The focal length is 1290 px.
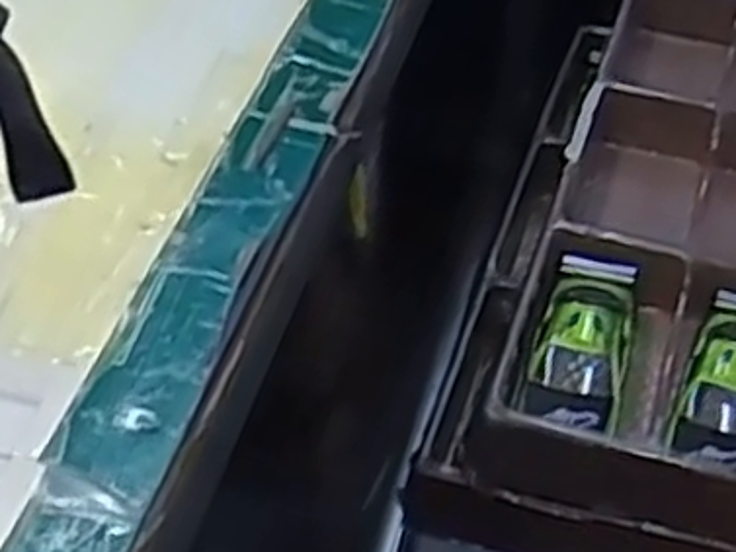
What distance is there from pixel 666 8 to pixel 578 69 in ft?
0.275

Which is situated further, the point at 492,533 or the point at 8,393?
the point at 492,533

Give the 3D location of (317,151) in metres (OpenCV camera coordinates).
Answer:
(-0.020, -0.050, 0.513)

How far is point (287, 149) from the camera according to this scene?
1.676 ft

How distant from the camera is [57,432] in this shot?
39.8 centimetres

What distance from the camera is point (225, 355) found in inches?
16.73

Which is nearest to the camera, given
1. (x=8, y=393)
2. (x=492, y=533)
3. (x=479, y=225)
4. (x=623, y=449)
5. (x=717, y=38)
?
(x=8, y=393)

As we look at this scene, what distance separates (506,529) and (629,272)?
16.2 cm

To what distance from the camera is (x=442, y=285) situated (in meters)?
1.704

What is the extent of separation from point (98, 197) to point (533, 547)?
304 millimetres

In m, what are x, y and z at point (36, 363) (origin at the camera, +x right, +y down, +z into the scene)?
(-0.106, 0.028, 0.421)

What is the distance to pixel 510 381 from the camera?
0.651 metres

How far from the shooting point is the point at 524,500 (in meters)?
0.640

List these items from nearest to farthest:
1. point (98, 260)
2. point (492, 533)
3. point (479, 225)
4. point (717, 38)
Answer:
point (98, 260), point (492, 533), point (717, 38), point (479, 225)

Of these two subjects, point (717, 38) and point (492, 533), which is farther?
point (717, 38)

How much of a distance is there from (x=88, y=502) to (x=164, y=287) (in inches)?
3.72

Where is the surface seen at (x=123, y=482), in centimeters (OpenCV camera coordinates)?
(-7.1, 6.1, 38.6)

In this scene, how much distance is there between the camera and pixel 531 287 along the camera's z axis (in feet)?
2.291

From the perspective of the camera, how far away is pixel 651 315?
2.370ft

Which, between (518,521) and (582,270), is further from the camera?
(582,270)

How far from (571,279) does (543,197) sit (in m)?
0.166

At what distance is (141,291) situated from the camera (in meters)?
0.449

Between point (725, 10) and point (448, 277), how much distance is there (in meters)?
0.829
